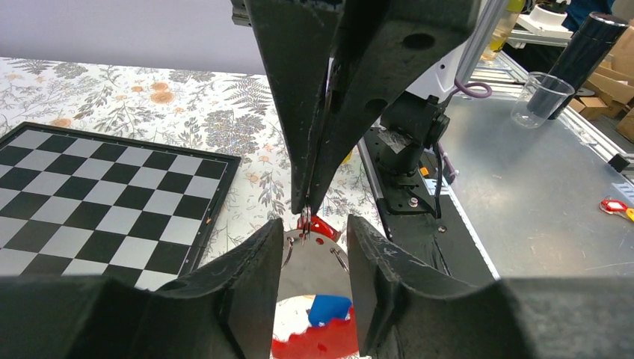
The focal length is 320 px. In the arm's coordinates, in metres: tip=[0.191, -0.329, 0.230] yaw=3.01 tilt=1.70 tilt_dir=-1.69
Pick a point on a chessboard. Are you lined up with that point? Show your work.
Chessboard: pixel (111, 200)
Going straight down, the gripper lands at: (313, 223)
Offset right in the image ~ -0.226 m
Offset up in the image ~ 0.168 m
Image right, in the arm's axes = (cos(yaw), sin(yaw)) = (cos(3.01), sin(3.01)) = (-0.991, 0.131)
Image up, in the arm's axes = (-sin(yaw), cos(yaw)) = (-0.131, -0.991)
Move = offset right * image right + offset up * image up = -0.226 * (-0.991, 0.131) + 0.168 * (-0.131, -0.991) = (0.202, -0.196) m
Goal = tip + move = (0.191, -0.329) + (0.202, -0.196) = (0.393, -0.525) m
Distance to move = sqrt(0.202**2 + (-0.196)**2) = 0.281 m
Lined up (within 0.02 m)? 0.281 >= 0.02, so no
